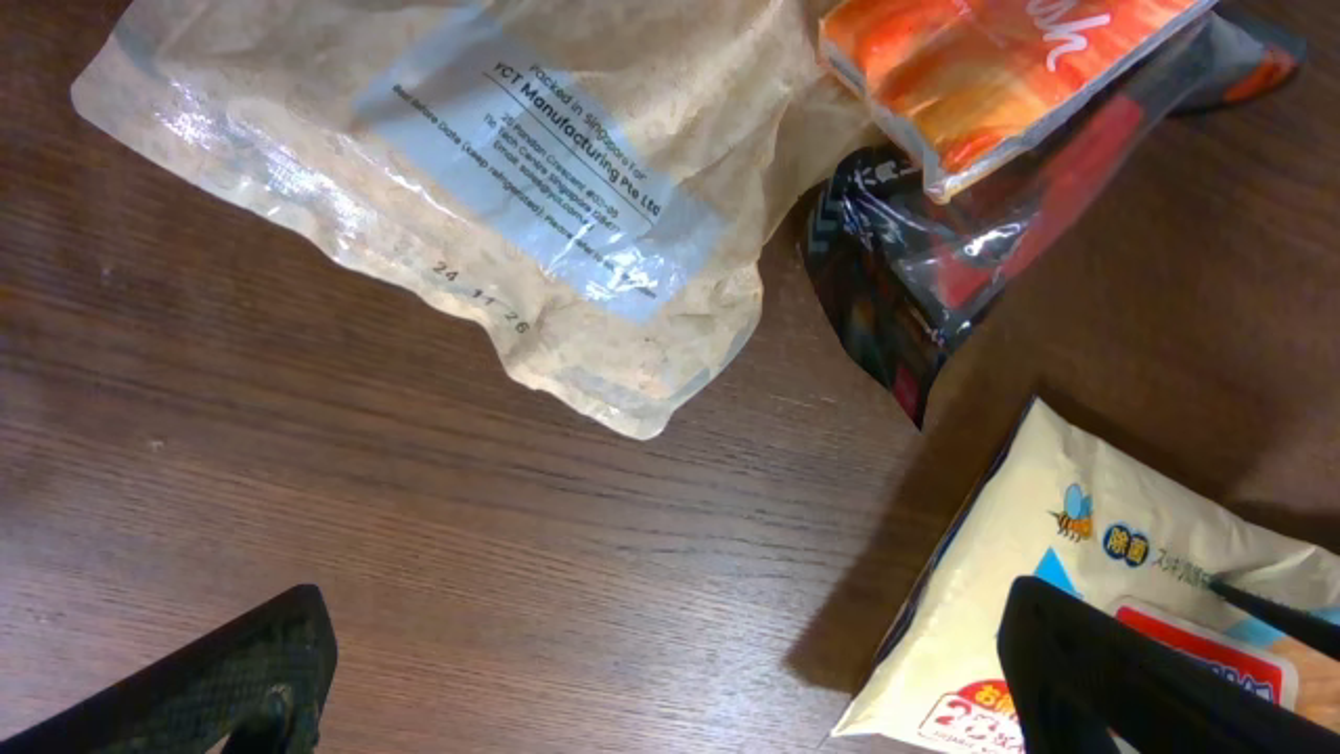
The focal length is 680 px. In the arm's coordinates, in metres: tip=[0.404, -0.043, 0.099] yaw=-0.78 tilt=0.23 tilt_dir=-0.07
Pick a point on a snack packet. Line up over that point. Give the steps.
Snack packet: at (1077, 520)
Where the gripper would land: (608, 400)
Error right in the picture ~ 0.148 m
Error up in the picture ~ -0.045 m
Picture right, in the arm's axes = (cos(yaw), sin(yaw)) = (cos(-0.78), sin(-0.78)) = (0.711, -0.703)
Picture up, in the arm's axes = (-sin(yaw), cos(yaw)) = (0.703, 0.711)
Move = error right * picture right + error up * picture up = 0.148 * (0.711, -0.703) + (-0.045) * (0.703, 0.711) = (0.074, -0.136) m
Target = tip + move = (0.404, -0.043) + (0.074, -0.136) = (0.478, -0.179) m
Distance to move = sqrt(0.074**2 + (-0.136)**2) = 0.155 m
Lined up before the move (within 0.02 m)? 0.155 >= 0.02, so no
